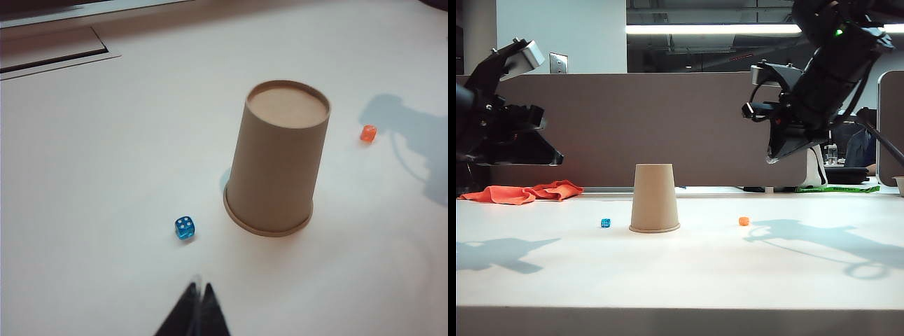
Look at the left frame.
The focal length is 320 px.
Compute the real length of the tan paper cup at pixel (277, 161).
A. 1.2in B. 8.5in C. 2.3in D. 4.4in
D.
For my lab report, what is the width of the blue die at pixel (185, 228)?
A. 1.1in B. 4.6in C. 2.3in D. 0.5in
D.
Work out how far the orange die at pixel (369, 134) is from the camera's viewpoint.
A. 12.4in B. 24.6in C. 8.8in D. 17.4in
A.
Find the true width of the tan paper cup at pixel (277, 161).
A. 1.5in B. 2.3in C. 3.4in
B.
